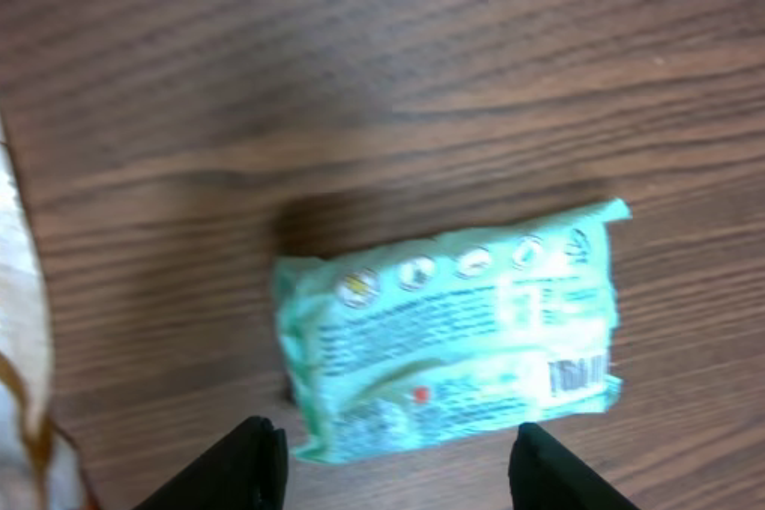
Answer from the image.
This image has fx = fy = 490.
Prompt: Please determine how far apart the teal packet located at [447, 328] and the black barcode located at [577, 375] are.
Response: 52 millimeters

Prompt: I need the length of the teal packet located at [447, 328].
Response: 112 millimeters

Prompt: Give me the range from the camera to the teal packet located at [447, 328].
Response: 159 millimeters

